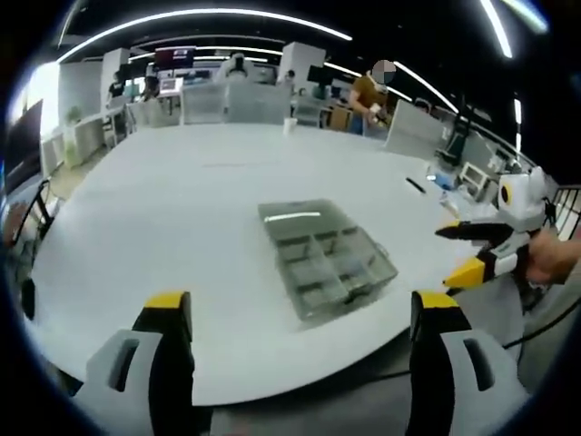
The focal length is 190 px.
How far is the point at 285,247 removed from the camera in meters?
0.294

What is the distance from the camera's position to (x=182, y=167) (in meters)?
0.500

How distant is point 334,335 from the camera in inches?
8.57

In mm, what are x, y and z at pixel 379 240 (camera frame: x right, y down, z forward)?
(178, 65, 397)

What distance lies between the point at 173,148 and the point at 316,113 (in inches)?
101.23

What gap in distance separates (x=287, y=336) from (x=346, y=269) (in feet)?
0.518

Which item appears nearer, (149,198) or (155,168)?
(149,198)

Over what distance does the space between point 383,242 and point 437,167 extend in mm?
1351

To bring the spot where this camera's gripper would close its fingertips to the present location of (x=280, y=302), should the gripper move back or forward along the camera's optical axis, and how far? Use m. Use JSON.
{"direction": "forward", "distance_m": 0.125}

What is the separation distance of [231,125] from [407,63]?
4.865m

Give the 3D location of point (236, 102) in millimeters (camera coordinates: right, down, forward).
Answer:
(-412, -714, 1077)

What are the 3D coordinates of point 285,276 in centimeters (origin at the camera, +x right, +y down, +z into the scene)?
(-2.0, 9.8, 27.8)

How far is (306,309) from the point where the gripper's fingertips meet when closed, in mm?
113

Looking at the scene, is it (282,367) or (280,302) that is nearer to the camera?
(282,367)

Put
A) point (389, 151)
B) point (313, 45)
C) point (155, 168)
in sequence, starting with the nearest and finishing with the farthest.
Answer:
point (155, 168), point (389, 151), point (313, 45)

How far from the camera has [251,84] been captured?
1.055 meters

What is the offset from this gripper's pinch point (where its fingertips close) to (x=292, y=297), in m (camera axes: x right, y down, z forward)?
(-0.007, 0.073, 0.132)

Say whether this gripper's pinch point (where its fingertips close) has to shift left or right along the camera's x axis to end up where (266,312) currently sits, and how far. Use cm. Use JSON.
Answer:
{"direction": "left", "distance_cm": 4.2}

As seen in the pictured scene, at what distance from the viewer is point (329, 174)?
0.619 metres

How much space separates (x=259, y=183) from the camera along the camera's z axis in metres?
0.493

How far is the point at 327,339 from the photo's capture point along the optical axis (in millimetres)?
213

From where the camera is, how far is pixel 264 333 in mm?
206

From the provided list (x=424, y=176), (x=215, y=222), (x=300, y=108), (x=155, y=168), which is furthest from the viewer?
(x=300, y=108)

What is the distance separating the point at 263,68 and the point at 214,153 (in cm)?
484.6

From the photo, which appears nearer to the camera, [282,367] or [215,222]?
[282,367]

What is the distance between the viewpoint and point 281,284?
272 mm

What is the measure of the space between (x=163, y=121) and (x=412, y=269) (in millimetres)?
2249
